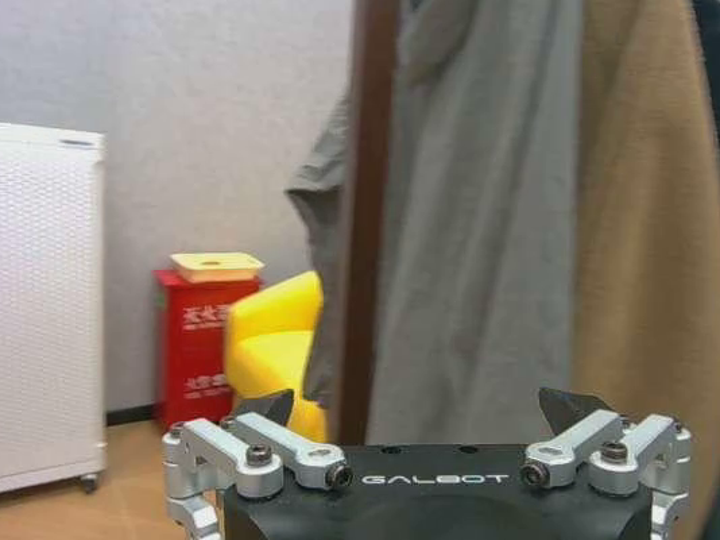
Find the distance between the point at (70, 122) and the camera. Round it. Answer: 1.6 m.
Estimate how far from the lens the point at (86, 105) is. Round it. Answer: 1.6 m.
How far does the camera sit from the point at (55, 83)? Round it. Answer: 1.6 m.
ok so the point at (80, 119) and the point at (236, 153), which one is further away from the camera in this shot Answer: The point at (236, 153).
